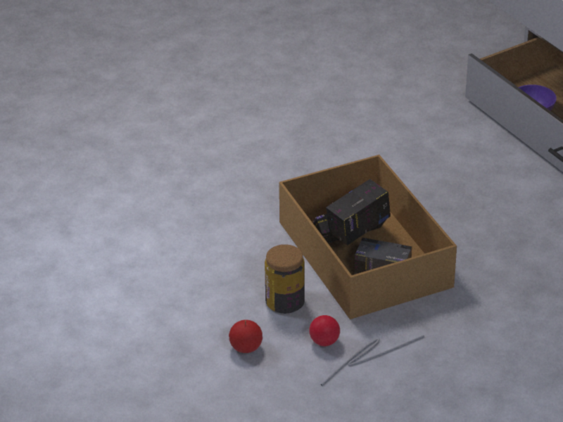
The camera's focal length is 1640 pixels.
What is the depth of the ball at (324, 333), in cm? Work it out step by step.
Physical span ≈ 6.4 cm
Opposite edges: (324, 315), (324, 345)
Span in the image = 345 - 315 = 30 px
Depth = focal length · physical span / span in the image = 1640 · 6.4 / 30 = 349.9 cm
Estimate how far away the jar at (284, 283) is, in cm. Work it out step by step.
Physical span ≈ 15.3 cm
Opposite edges: (284, 244), (284, 313)
Span in the image = 313 - 244 = 69 px
Depth = focal length · physical span / span in the image = 1640 · 15.3 / 69 = 363.7 cm
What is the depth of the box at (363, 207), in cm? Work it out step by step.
Physical span ≈ 15.9 cm
Opposite edges: (329, 231), (387, 192)
Span in the image = √((387 - 329)² + (231 - 192)²) = 70 px
Depth = focal length · physical span / span in the image = 1640 · 15.9 / 70 = 372.5 cm
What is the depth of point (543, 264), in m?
3.734
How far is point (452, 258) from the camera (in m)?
3.616
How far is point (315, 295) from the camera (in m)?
3.658
